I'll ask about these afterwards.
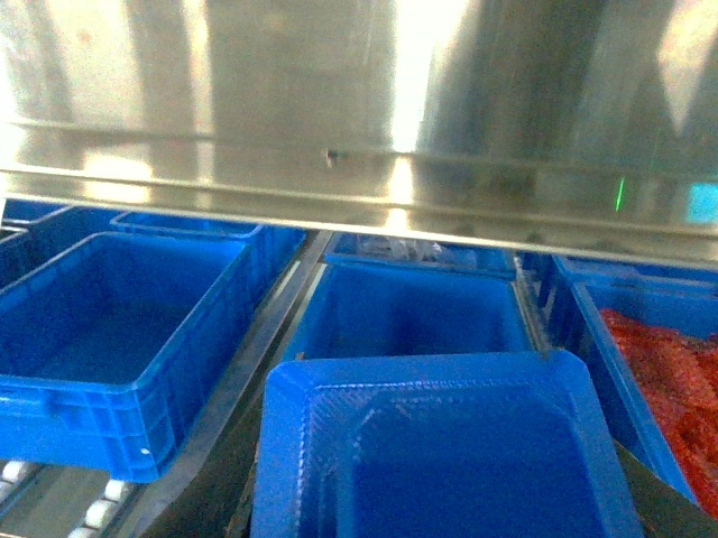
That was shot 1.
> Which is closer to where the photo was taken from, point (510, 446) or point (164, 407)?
Point (510, 446).
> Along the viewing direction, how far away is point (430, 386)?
7 cm.
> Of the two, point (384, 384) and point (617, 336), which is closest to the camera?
Point (384, 384).
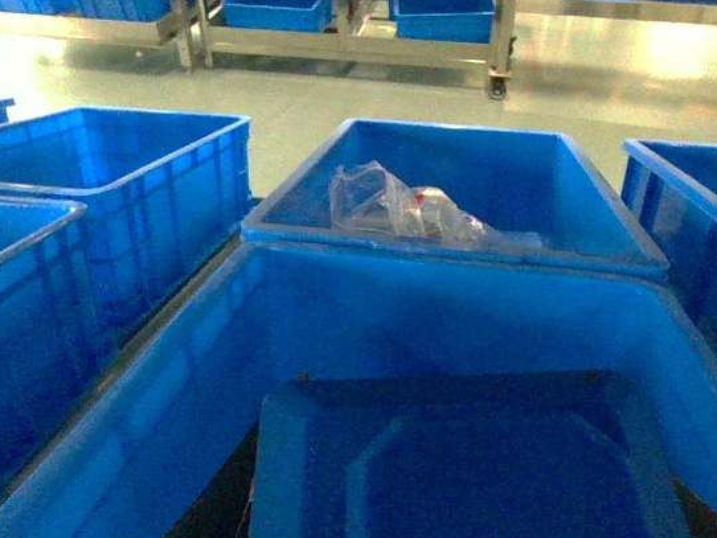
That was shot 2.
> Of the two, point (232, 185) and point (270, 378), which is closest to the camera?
Point (270, 378).
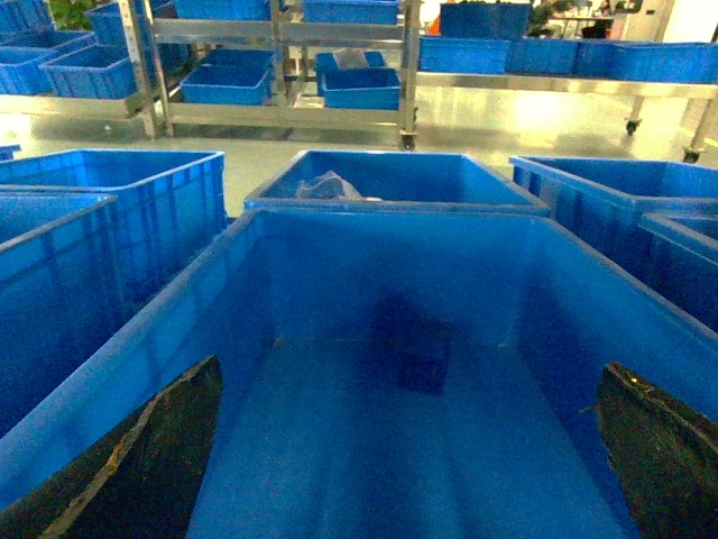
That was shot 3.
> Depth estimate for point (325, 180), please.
74 cm.
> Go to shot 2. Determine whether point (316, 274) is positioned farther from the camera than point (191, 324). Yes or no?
Yes.
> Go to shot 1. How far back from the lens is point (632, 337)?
75 cm.
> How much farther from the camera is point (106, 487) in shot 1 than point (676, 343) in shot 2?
22 cm.
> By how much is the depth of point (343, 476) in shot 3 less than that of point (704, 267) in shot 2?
17 cm.
